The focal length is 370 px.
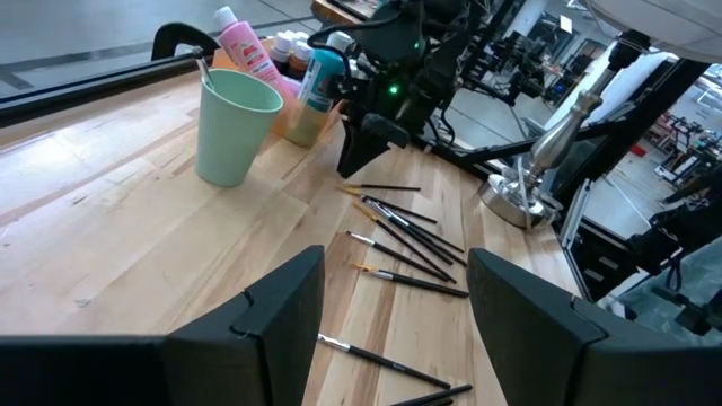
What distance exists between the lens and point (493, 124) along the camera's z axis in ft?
13.602

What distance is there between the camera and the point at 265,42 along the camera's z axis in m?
0.615

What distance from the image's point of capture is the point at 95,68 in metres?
1.978

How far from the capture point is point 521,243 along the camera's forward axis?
0.646 m

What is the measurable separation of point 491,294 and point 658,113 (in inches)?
31.81

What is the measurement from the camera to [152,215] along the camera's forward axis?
1.097 feet

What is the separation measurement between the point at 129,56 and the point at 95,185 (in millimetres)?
2436

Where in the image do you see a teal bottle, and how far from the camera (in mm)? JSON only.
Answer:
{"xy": [319, 78], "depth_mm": 494}

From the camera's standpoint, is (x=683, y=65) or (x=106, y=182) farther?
(x=683, y=65)

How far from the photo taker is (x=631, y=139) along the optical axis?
70.6cm

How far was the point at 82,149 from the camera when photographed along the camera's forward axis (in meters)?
0.356

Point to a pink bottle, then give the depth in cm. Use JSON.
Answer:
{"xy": [240, 42], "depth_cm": 50.7}

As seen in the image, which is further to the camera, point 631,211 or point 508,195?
point 631,211

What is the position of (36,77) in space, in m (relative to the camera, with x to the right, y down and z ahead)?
(-1.537, -0.607, 1.700)

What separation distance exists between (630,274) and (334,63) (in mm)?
816

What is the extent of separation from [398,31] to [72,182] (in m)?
0.354

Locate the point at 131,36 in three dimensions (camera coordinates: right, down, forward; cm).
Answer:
(-158.2, -115.7, 246.3)

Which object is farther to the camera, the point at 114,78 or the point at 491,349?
the point at 114,78

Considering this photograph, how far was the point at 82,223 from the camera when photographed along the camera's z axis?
0.972 feet
